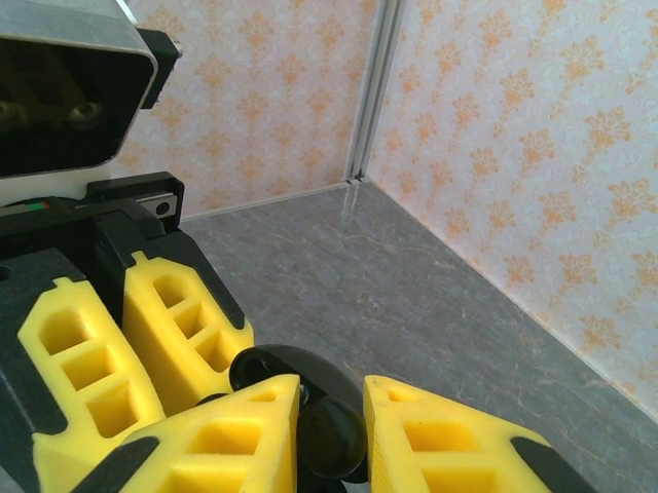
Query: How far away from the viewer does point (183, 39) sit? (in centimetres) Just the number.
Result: 59.4
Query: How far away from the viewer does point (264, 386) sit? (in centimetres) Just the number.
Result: 8.2
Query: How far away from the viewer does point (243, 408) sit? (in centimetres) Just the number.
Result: 7.3
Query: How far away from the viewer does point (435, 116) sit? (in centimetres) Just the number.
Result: 73.5
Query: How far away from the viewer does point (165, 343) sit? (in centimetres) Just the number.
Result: 11.3
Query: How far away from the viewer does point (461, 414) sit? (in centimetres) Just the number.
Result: 7.1
